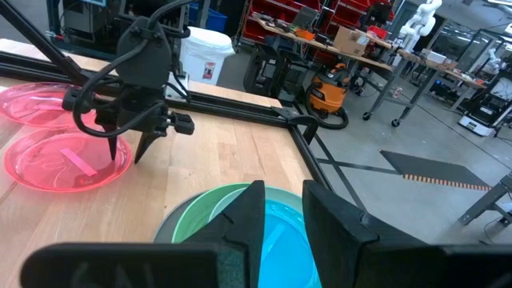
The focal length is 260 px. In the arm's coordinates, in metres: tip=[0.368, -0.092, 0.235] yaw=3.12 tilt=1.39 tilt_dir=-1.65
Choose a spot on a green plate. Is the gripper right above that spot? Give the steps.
Green plate: pixel (194, 217)
Going straight down, the gripper lands: below the picture
Error right in the picture ≈ -0.032 m
Error up in the picture ≈ 0.155 m
Picture right, in the arm's axes = (cos(yaw), sin(yaw)) = (cos(3.12), sin(3.12)) = (-1.000, 0.022)
Picture up, in the arm's axes = (-sin(yaw), cos(yaw)) = (-0.022, -1.000)
Move = error right × picture right + error up × picture up = -0.032 × (-1.000, 0.022) + 0.155 × (-0.022, -1.000) = (0.029, -0.156) m
Target = tip + move = (0.368, -0.092) + (0.029, -0.156) = (0.397, -0.248) m
Distance to move = √(0.029² + (-0.156)²) = 0.159 m
Lined up (within 0.02 m)? 0.159 ≥ 0.02, so no
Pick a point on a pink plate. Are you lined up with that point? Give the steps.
Pink plate: pixel (58, 161)
Going straight down, the gripper lands: below the picture
Error right in the picture ≈ -0.247 m
Error up in the picture ≈ 0.227 m
Picture right, in the arm's axes = (cos(yaw), sin(yaw)) = (cos(3.12), sin(3.12)) = (-1.000, 0.022)
Picture up, in the arm's axes = (-sin(yaw), cos(yaw)) = (-0.022, -1.000)
Move = error right × picture right + error up × picture up = -0.247 × (-1.000, 0.022) + 0.227 × (-0.022, -1.000) = (0.242, -0.232) m
Target = tip + move = (0.368, -0.092) + (0.242, -0.232) = (0.610, -0.324) m
Distance to move = √(0.242² + (-0.232)²) = 0.335 m
Lined up (within 0.02 m)? 0.335 ≥ 0.02, so no
